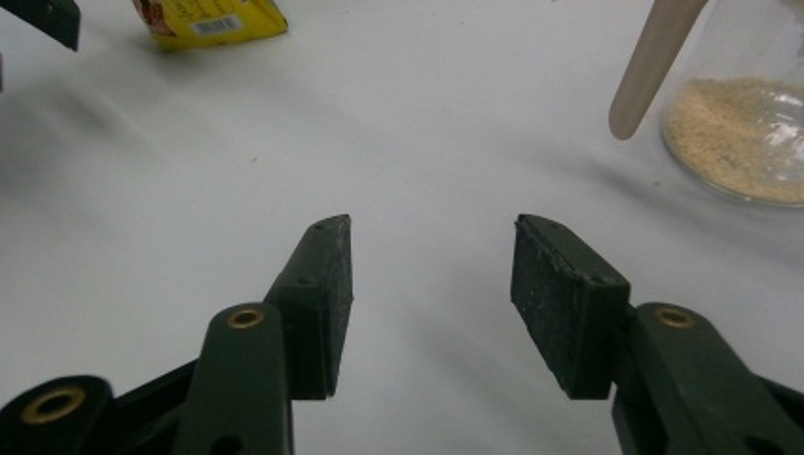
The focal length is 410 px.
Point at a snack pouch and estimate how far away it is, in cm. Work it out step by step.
Position in the image: (188, 23)
Edges: (146, 24), (285, 24)
Size in the image = 285 - 146 = 139 px
Actual size ≈ 9.2 cm
Distance from the camera = focal length * actual size / size in the image = 410 * 9.2 / 139 = 27.1 cm
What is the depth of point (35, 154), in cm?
25.9
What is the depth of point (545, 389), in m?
0.140
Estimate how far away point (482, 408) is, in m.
0.140
